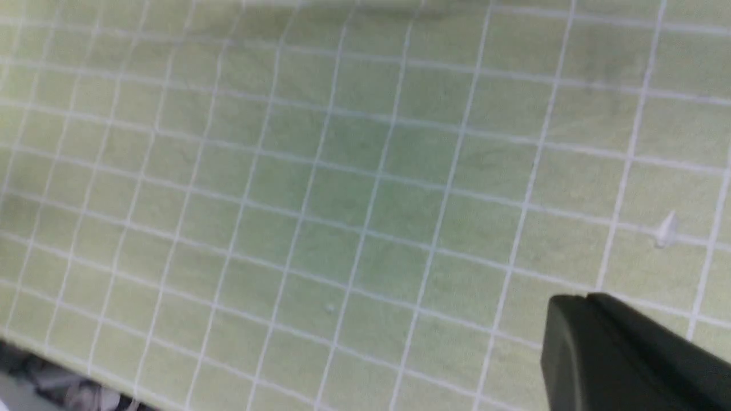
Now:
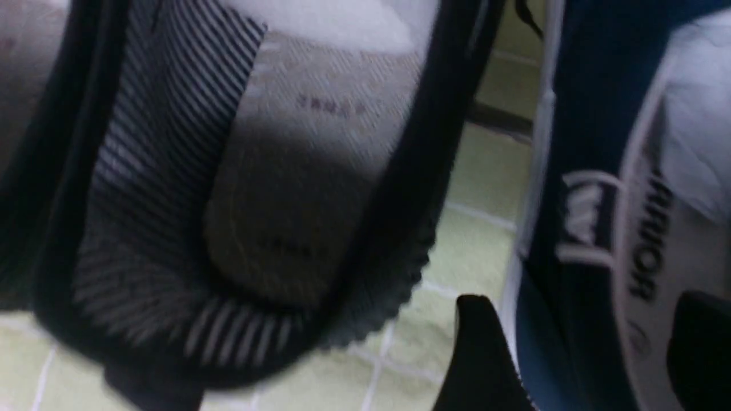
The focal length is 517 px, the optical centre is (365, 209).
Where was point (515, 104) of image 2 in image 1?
out of view
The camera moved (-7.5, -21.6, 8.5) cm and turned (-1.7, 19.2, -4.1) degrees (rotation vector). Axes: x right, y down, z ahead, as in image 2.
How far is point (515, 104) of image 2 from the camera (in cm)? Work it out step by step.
Same point in image 1: out of view, so can't triangulate
Depth ≈ 25.7 cm
